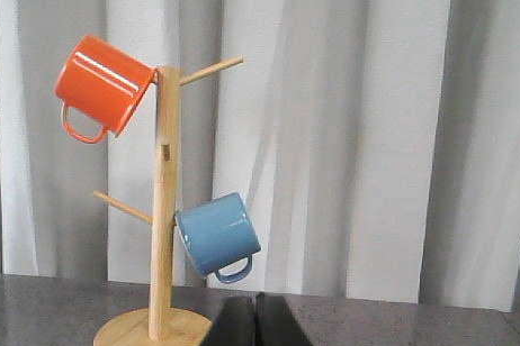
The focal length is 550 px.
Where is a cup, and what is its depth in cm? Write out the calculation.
Pixel: (104, 81)
Edge pixels: (61, 74), (132, 113)
Apparent size = sqrt((132 - 61)**2 + (113 - 74)**2) = 81 px
Physical size ~ 6.8 cm
Distance from the camera = focal length * physical size / apparent size = 550 * 6.8 / 81 = 46.2 cm
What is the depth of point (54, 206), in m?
0.721
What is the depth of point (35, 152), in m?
0.684
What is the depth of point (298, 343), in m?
0.091
